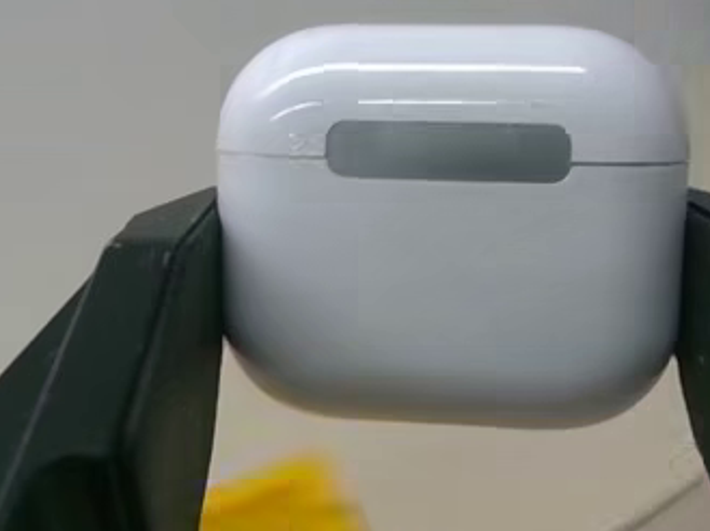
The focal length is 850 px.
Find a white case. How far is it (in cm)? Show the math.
Pixel: (452, 201)
Edge pixels: (223, 225), (683, 225)
Size in the image = 683 - 223 = 460 px
Physical size: about 4.7 cm
Distance = focal length * physical size / size in the image = 850 * 4.7 / 460 = 8.7 cm
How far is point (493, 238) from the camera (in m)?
0.085
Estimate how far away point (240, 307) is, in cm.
9.0
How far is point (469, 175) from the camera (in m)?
0.085
